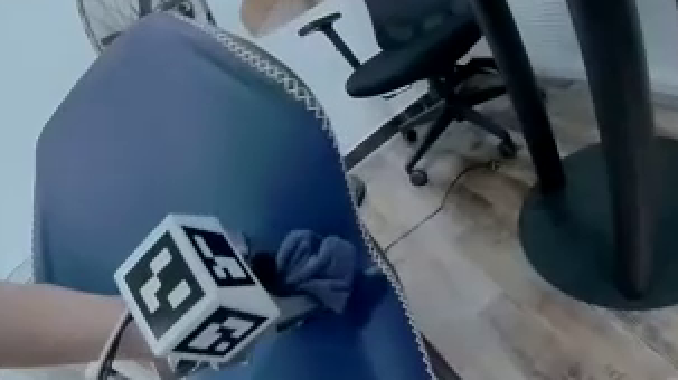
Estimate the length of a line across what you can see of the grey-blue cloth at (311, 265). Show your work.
Physical size ≈ 8.3 cm
Edge pixels: (276, 254), (354, 280)
Apparent size = √((354 - 276)² + (280 - 254)²) = 82 px
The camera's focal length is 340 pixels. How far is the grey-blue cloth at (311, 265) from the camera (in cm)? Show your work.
Distance from the camera = focal length · physical size / apparent size = 340 · 8.3 / 82 = 34.4 cm
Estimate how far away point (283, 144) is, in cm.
29.3
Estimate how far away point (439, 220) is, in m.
1.070
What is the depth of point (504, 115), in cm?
126.2
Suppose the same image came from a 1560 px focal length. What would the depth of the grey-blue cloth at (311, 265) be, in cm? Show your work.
Distance from the camera = focal length · physical size / apparent size = 1560 · 8.3 / 82 = 157.9 cm
